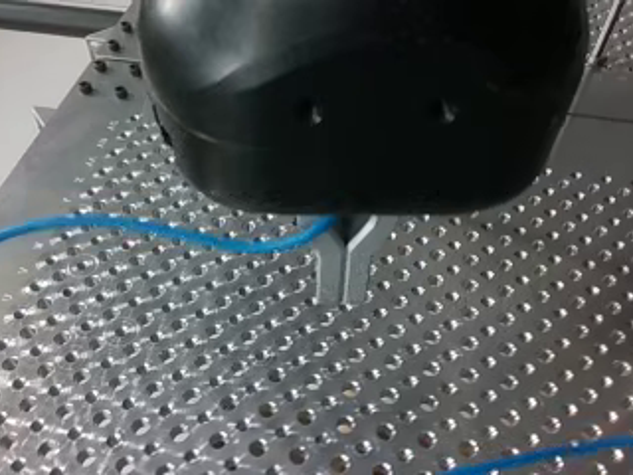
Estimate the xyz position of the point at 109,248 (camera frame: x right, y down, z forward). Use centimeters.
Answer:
(-12.8, 0.7, 36.8)

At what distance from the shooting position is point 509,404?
309 millimetres

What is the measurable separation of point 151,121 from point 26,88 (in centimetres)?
14.0

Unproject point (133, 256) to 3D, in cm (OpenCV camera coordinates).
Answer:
(-11.2, 1.2, 36.5)

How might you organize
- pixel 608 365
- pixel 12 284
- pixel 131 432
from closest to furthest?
pixel 131 432 < pixel 608 365 < pixel 12 284

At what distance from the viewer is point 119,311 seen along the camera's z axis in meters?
0.338

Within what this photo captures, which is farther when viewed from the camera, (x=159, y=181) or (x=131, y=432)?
(x=159, y=181)

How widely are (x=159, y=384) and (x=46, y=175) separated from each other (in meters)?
0.186

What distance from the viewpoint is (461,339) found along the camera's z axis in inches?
13.17

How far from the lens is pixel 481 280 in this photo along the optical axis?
1.185 feet

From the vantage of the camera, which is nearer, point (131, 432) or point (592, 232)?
point (131, 432)

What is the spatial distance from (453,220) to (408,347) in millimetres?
103

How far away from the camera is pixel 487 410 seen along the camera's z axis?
30.6 centimetres

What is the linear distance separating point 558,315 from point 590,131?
175mm

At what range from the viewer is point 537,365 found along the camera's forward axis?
12.79 inches

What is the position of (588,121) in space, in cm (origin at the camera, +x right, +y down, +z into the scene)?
(20.5, -8.7, 46.6)

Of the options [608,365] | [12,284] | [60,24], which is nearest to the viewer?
[608,365]

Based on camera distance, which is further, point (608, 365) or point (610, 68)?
point (610, 68)

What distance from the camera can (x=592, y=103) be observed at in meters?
0.479

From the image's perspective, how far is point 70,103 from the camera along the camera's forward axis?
461mm

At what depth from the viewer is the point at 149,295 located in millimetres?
346

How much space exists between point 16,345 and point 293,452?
0.530 feet
